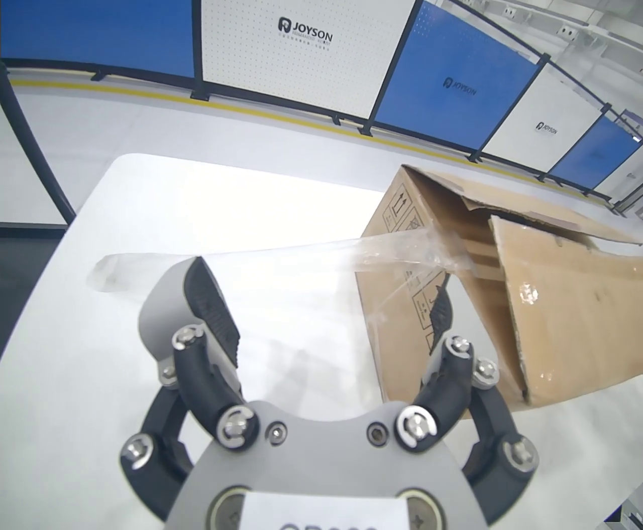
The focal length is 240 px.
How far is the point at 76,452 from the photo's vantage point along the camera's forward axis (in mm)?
171

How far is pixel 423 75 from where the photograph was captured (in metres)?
2.058

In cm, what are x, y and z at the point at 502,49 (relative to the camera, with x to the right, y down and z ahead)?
(156.2, -194.2, 194.3)

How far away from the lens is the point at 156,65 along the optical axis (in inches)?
67.04

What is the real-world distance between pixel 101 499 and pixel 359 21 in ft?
8.350

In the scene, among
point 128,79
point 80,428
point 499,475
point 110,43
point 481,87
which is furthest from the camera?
point 481,87

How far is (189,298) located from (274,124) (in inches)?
89.21

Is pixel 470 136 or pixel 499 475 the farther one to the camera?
pixel 470 136

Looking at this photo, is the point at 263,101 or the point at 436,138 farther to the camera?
the point at 436,138

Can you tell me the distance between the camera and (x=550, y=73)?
7.013 feet

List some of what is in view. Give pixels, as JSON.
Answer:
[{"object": "clear tape strip", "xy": [280, 253]}]

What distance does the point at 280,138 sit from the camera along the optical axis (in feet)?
6.159

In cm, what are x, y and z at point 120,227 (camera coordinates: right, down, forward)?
(-27.0, -5.0, 30.1)

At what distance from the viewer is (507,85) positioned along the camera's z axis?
221.8 cm

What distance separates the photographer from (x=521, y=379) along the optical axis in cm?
13.8

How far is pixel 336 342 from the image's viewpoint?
29.2 cm

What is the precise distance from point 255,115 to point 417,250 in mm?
2272

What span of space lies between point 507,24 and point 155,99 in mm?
3408
